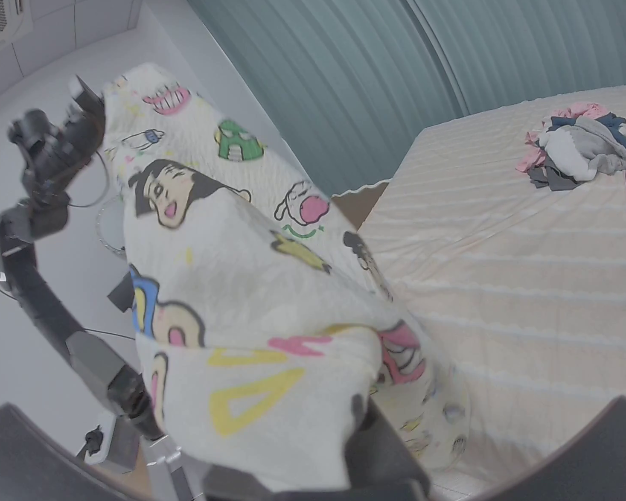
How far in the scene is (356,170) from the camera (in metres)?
2.027

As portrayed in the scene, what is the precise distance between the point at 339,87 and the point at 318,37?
0.429 metres

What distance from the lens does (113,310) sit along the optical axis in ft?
4.523

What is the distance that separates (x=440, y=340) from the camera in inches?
13.04

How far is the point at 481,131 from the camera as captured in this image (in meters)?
0.763

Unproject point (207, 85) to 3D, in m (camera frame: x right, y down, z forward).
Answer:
(-0.957, -1.471, 1.549)

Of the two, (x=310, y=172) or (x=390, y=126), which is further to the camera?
(x=310, y=172)

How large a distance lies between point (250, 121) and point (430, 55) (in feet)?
5.313

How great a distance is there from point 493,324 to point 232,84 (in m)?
2.454

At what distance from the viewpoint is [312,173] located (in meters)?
2.287

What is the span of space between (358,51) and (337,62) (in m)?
0.192

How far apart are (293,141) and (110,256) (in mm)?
1965

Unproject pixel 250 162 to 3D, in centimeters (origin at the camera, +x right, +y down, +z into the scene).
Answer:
(-4.9, -6.8, 16.0)

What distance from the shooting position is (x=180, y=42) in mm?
1309

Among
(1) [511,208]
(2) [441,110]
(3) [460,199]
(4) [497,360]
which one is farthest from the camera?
(2) [441,110]

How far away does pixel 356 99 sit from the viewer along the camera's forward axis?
58.64 inches

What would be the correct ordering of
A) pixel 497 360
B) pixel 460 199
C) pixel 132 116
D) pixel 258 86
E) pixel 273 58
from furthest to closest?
pixel 258 86 → pixel 273 58 → pixel 460 199 → pixel 497 360 → pixel 132 116

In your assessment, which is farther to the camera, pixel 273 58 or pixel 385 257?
pixel 273 58

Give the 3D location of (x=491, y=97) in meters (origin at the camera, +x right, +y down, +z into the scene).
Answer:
(1.143, -0.937, 0.960)

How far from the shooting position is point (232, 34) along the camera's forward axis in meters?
1.421

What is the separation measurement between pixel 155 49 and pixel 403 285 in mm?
2892

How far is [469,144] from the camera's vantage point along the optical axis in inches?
29.27

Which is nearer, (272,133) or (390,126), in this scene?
(390,126)
